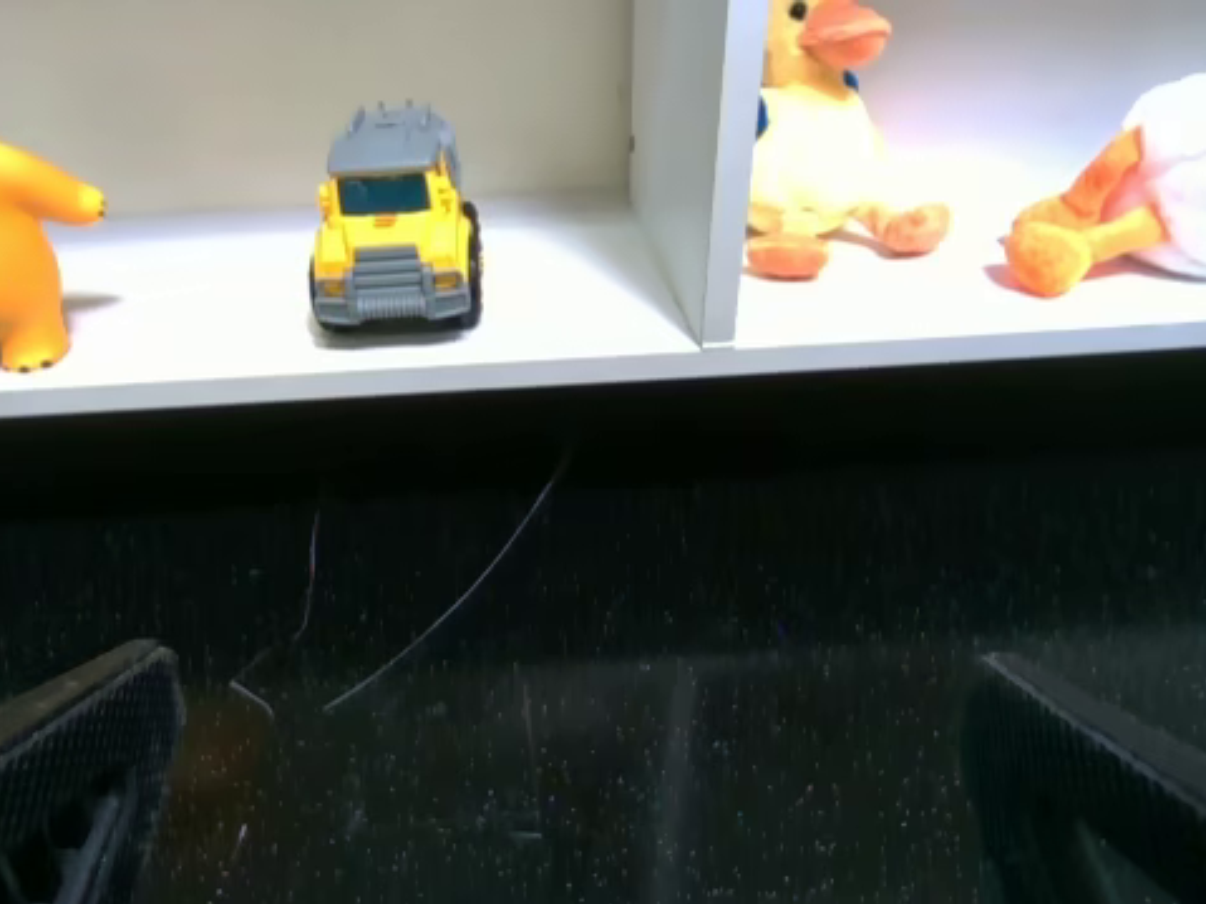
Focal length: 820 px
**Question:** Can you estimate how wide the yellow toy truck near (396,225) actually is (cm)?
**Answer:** I'd say 5.6 cm.

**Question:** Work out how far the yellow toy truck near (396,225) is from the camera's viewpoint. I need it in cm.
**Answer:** The camera is 28.7 cm from the yellow toy truck near (396,225).

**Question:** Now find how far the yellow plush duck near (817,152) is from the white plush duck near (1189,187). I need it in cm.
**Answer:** Approximately 13.5 cm.

